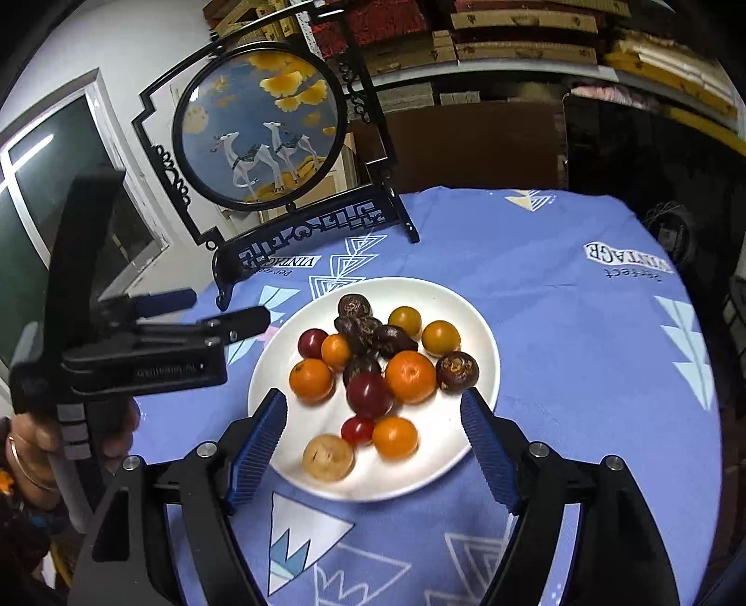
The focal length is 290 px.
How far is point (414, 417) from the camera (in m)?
0.249
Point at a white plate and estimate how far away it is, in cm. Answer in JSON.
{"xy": [374, 478], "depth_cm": 21.2}
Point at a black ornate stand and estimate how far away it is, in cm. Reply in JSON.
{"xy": [374, 205], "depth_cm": 49.1}
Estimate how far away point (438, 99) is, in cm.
86.4
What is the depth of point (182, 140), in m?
0.339
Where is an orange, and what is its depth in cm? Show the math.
Pixel: (410, 373)
Edges: (397, 353), (425, 398)
Size in the image = √((425 - 397)² + (398 - 353)²) = 53 px
True size ≈ 4.7 cm
Distance = focal length × true size / size in the image = 290 × 4.7 / 53 = 25.7 cm
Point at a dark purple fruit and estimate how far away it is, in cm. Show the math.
Pixel: (457, 371)
Edges: (436, 381), (476, 362)
Size in the image = √((476 - 436)² + (381 - 362)²) = 44 px
True size ≈ 4.0 cm
Distance = focal length × true size / size in the image = 290 × 4.0 / 44 = 26.4 cm
